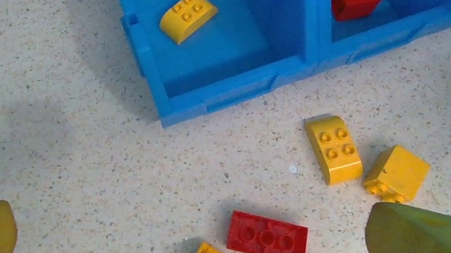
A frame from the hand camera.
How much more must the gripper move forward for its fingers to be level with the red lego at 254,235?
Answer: About 14.5 cm, forward only.
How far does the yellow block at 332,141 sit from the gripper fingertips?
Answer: 27.3 cm away.
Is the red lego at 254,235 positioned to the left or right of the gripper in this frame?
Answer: Easy: right.
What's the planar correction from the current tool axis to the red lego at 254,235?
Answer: The gripper should go 5.7 cm right and 17.2 cm down.
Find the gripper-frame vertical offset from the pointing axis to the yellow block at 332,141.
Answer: It's 11.8 cm down.
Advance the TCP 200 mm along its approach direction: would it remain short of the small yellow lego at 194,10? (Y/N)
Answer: Y.
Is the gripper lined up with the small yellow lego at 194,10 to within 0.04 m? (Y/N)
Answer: Y.
